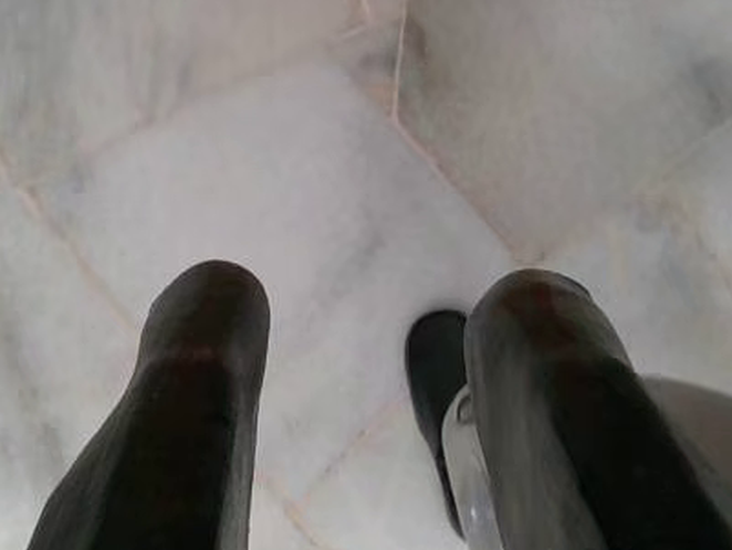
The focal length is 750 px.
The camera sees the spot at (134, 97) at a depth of 662 mm.
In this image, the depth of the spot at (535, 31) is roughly 642 mm.
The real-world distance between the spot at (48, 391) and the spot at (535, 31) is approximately 541 mm.
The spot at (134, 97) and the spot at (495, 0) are 330 mm apart.
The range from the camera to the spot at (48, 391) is 669 mm.
